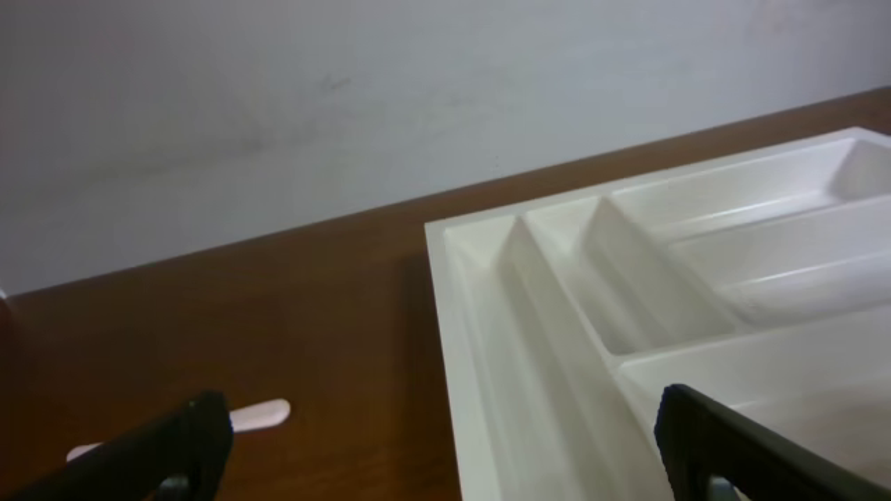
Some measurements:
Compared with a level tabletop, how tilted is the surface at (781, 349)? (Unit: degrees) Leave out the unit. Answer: 81
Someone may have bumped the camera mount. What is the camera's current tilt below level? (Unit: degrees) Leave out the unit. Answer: 30
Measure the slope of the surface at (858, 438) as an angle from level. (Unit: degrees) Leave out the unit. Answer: 3
